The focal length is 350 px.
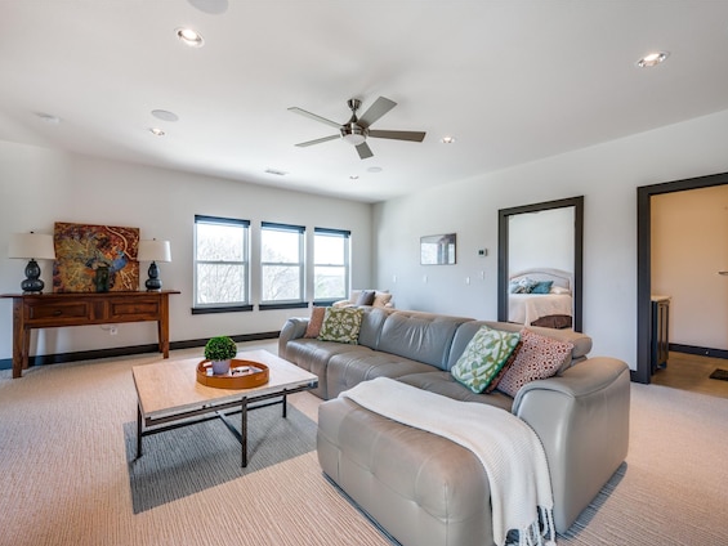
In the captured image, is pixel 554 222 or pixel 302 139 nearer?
pixel 302 139

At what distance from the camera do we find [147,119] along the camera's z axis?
341cm

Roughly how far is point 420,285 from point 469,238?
1327mm

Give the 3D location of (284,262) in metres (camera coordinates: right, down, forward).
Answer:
(-1.45, -0.20, 6.34)

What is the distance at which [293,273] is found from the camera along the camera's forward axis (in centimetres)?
647

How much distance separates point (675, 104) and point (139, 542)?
489cm

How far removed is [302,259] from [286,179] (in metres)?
1.56

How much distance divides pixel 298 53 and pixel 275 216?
395 cm

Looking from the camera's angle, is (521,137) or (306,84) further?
(521,137)

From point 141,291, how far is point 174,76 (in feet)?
9.97

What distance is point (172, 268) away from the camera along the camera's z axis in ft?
17.0

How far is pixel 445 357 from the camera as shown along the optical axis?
283cm

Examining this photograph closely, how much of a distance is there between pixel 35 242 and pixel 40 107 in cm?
155

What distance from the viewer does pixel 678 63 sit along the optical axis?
2515mm

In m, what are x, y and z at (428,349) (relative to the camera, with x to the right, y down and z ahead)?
(0.55, 0.65, 2.99)

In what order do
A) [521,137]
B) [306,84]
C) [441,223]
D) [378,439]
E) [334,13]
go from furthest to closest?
[441,223]
[521,137]
[306,84]
[334,13]
[378,439]

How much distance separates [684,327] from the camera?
528cm

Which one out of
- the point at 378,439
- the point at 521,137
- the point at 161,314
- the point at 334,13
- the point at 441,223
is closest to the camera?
the point at 378,439

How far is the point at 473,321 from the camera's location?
2.89 meters

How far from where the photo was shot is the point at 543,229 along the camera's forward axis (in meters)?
6.99

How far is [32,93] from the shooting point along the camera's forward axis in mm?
2933

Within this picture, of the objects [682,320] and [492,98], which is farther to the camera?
[682,320]

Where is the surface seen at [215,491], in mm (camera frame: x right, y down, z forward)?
(-812, 1196, 1913)
